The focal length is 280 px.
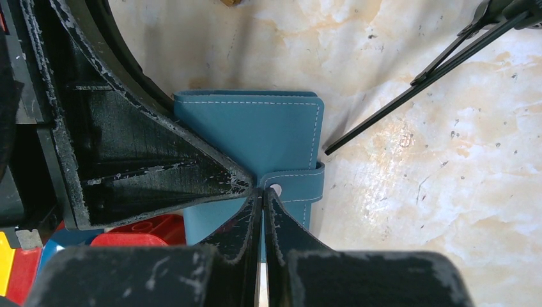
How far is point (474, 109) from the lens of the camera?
0.507ft

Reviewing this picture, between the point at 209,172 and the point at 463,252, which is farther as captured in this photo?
the point at 463,252

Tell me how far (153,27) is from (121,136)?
0.317ft

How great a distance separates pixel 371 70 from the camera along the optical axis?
0.161m

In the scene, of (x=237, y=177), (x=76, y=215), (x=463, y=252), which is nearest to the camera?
(x=76, y=215)

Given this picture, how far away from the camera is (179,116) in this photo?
13.1 cm

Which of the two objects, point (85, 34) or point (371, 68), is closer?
point (85, 34)

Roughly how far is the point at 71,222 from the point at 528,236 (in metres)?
0.242

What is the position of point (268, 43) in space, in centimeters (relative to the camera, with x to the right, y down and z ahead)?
(-0.2, -6.8, 16.8)

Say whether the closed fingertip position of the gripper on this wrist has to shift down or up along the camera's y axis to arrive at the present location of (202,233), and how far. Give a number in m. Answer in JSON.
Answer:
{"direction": "down", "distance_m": 0.025}

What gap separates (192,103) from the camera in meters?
0.130

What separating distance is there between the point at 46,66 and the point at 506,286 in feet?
0.847

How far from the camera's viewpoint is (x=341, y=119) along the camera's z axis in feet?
0.552

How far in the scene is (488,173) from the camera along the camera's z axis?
15.9 centimetres

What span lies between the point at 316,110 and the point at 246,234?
80mm

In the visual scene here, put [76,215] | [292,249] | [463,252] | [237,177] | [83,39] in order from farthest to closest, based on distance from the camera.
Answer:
[463,252] > [237,177] > [76,215] > [83,39] > [292,249]

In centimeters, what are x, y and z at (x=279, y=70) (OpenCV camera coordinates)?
(0.5, -5.2, 16.9)

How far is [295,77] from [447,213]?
12.4cm

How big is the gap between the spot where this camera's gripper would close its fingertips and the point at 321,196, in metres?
0.036

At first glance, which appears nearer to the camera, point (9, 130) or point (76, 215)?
point (9, 130)

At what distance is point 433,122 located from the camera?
0.160 m

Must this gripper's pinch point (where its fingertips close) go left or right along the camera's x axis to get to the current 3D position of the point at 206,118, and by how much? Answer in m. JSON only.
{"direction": "left", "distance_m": 0.027}

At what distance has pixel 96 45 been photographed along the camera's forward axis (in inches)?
3.92

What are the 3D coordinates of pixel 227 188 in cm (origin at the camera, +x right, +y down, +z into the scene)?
(-2.3, 1.8, 14.5)

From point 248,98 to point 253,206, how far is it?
5.3 centimetres

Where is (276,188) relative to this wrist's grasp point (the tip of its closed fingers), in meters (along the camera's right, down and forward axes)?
(0.007, -0.002, 0.003)

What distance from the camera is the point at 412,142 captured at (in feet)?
0.536
